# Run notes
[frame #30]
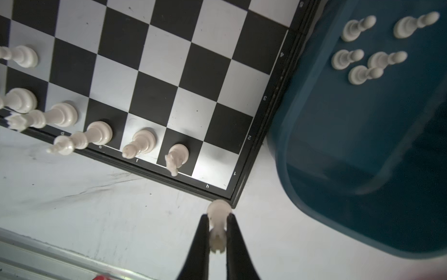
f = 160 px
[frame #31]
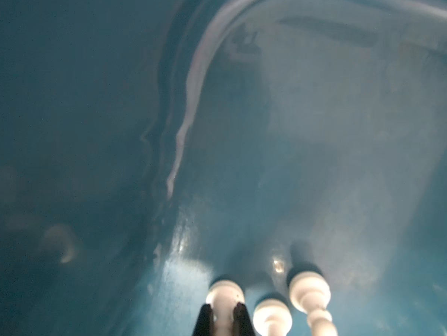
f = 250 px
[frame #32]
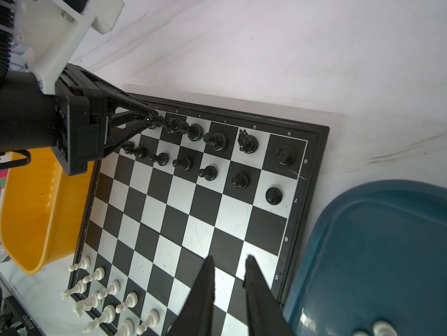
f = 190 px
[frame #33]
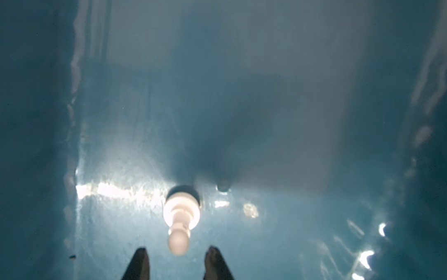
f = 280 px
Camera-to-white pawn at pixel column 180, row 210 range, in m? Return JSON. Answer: {"value_m": 0.117}
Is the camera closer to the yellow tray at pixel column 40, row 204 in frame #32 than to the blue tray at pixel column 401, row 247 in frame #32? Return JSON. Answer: {"value": false}
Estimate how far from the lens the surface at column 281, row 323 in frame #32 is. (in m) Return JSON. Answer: {"value_m": 0.059}
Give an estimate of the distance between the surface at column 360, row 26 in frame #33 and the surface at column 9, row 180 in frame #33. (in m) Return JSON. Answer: {"value_m": 0.131}
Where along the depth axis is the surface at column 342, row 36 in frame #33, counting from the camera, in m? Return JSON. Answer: {"value_m": 0.107}
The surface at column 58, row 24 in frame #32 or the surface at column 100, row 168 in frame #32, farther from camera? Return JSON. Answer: {"value": "surface at column 100, row 168 in frame #32"}
